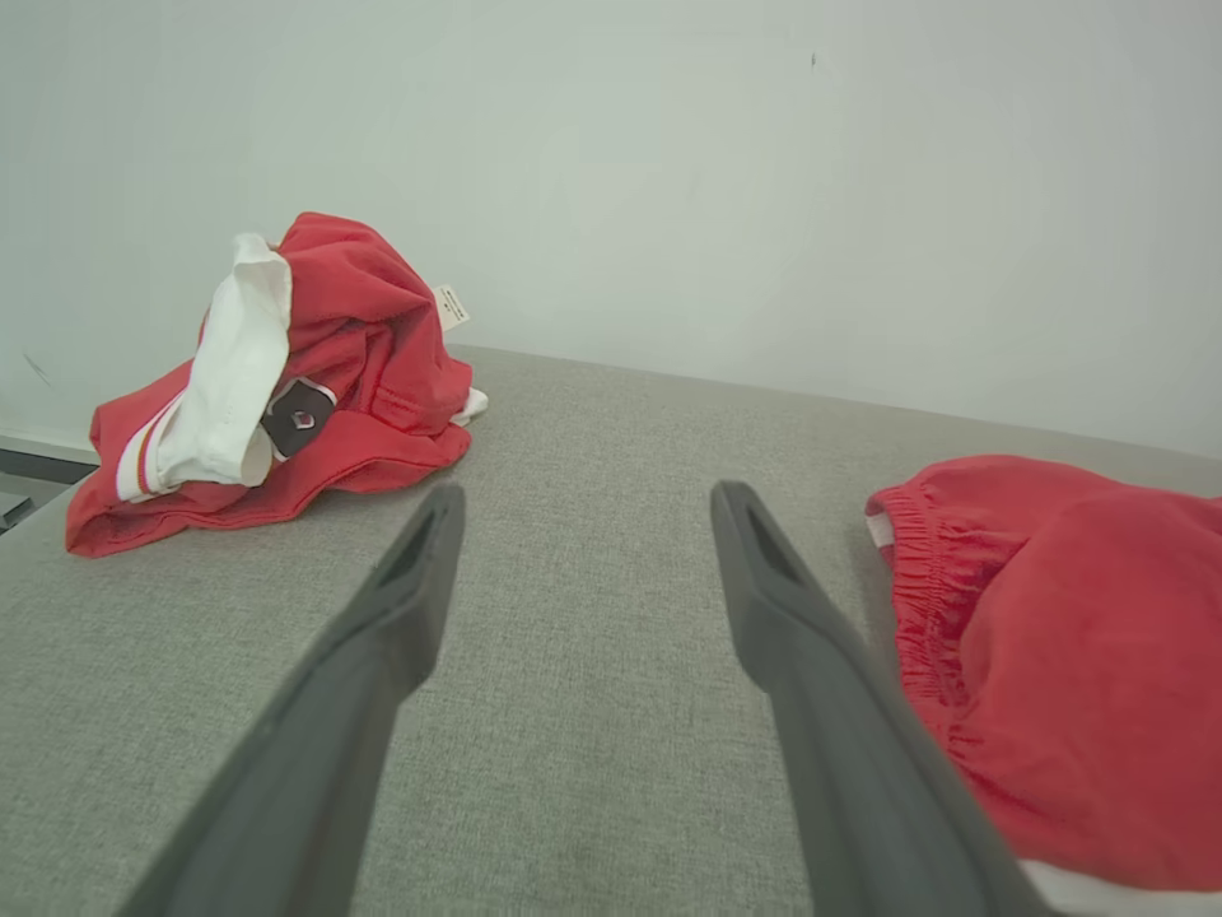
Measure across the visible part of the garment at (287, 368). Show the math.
Real size ≈ 16.9 cm
Edges: (93, 423), (440, 326)
Size in the image = √((440 − 93)² + (423 − 326)²) = 360 px
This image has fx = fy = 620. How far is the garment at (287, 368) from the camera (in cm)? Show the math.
Distance = focal length × real size / size in the image = 620 × 16.9 / 360 = 29.1 cm
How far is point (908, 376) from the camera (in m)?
0.636
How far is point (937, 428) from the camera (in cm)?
44.5
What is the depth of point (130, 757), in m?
0.197
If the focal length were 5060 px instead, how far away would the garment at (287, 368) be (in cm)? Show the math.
Distance = focal length × real size / size in the image = 5060 × 16.9 / 360 = 237.5 cm
